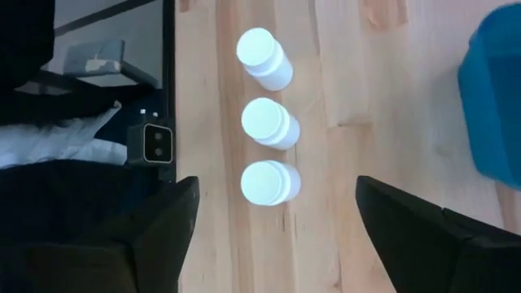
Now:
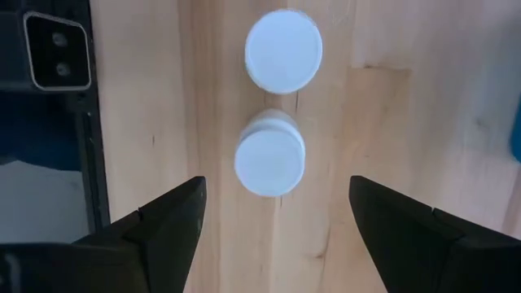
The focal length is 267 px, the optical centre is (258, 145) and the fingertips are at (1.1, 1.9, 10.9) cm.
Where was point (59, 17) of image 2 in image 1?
[159, 125]
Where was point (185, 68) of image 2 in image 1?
[224, 144]
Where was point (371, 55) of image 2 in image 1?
[340, 117]
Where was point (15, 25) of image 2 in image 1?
[140, 131]
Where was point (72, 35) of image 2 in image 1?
[165, 133]
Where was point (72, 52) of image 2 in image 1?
[164, 142]
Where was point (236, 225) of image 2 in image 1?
[264, 257]
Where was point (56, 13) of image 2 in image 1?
[159, 124]
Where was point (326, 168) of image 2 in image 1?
[326, 202]
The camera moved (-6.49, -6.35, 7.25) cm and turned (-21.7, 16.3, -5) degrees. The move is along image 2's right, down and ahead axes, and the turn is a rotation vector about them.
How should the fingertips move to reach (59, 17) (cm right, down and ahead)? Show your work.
Match in image 1: (159, 125)
Lens distortion: small
Without the rotation = (159, 125) rotated by (21.7, -16.3, 5) degrees = (45, -16)
Parallax in y = -16 - 17 = -33 px
Pixels from centre = -16 - 145 = -161 px
Depth = (focal length × move down - pixels from centre × move ahead) / parallax = (267 × (-6.35) - (-161) × 7.25) / (-33) = (-1695.45 - (-1167.25)) / (-33) = -528.2 / (-33) = 16.0 cm
Right of the camera ≈ -12.1 cm
Down from the camera ≈ -7.8 cm
Offset = (right, down, depth) - fingertips = (-12.1, -7.8, 16.0) - (1.1, 1.9, 10.9) = (-13.2, -9.7, 5.1) cm
Between the fingers? no
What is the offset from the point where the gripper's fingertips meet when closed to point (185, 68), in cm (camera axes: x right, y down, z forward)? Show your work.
Match in image 1: (224, 144)
Lens distortion: small
Without the rotation = (224, 144) rotated by (21.7, -16.3, 5) degrees = (139, 25)
Parallax in x = 139 - 185 = -46 px
Pixels from centre = 139 - 258 = -119 px
Depth = (focal length × move right - pixels from centre × move ahead) / parallax = (267 × (-6.49) - (-119) × 7.25) / (-46) = (-1732.83 - (-862.75)) / (-46) = -870.08 / (-46) = 18.9 cm
Right of the camera = (x - centre x) × depth / focal length = (185 - 258) × 18.9 / 267 = -5.2 cm
Down from the camera = (y - centre y) × depth / focal length = (68 - 145) × 18.9 / 267 = -5.5 cm
Offset = (right, down, depth) - fingertips = (-5.2, -5.5, 18.9) - (1.1, 1.9, 10.9) = (-6.3, -7.4, 8.0) cm
Between the fingers? no
